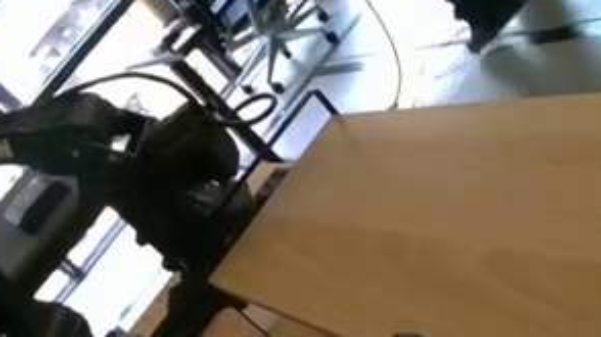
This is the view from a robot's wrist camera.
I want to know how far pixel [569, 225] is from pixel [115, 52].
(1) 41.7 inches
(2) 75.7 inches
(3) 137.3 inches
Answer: (3)
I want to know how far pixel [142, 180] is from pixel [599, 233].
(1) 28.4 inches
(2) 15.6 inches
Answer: (2)
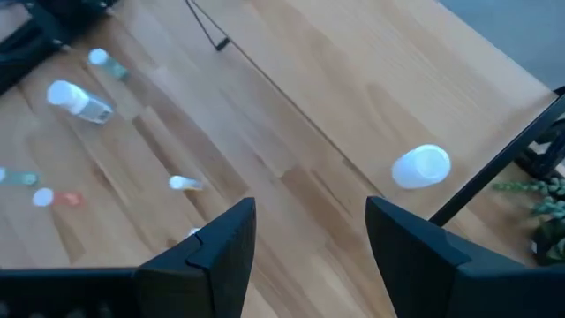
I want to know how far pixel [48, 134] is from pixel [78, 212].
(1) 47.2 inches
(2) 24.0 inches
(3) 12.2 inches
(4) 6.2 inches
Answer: (4)
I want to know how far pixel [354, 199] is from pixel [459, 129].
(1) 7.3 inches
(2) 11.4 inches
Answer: (1)
